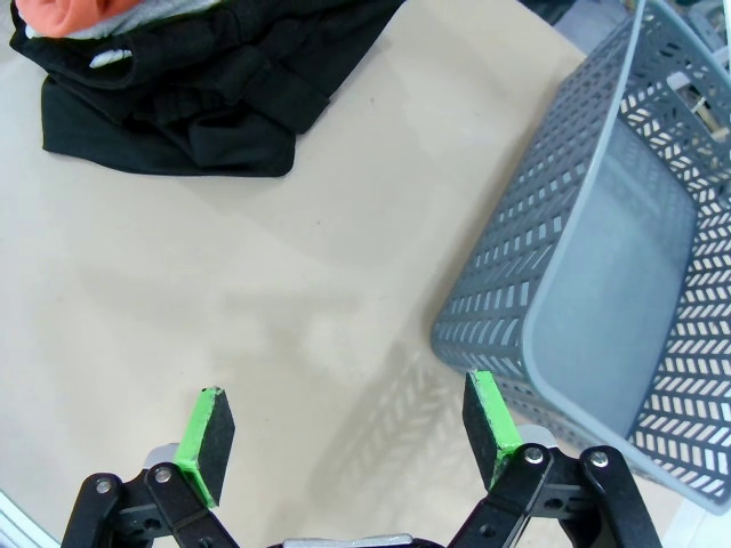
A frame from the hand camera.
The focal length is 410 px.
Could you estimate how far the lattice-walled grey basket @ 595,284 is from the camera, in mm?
288

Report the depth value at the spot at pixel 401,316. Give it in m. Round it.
0.26

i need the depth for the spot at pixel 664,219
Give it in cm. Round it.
32

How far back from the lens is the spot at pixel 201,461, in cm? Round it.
10

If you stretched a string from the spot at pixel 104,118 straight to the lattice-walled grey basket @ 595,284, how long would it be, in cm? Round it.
37

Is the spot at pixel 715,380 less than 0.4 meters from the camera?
Yes.

